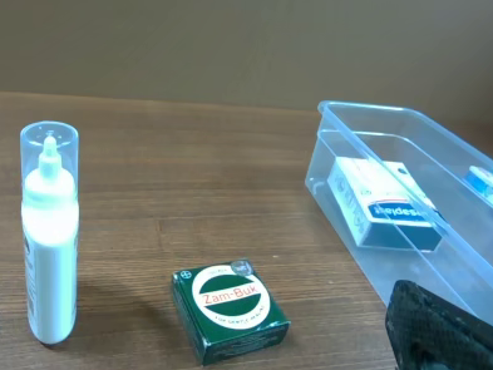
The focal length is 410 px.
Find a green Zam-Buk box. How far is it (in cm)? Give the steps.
Pixel: (236, 324)
Opposite edges: (182, 321), (270, 295)
Size in pixels = sqrt((270 - 182)^2 + (321 - 295)^2) = 92 px
True size ≈ 6.5 cm
Depth = focal length * true size / size in pixels = 410 * 6.5 / 92 = 29.0 cm
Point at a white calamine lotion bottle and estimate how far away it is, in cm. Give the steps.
Pixel: (49, 138)
Opposite edges: (24, 233), (77, 233)
Size in pixels = 77 - 24 = 53 px
True size ≈ 2.7 cm
Depth = focal length * true size / size in pixels = 410 * 2.7 / 53 = 20.9 cm
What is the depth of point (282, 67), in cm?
63.8
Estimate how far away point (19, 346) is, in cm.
25.6
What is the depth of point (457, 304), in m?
0.27
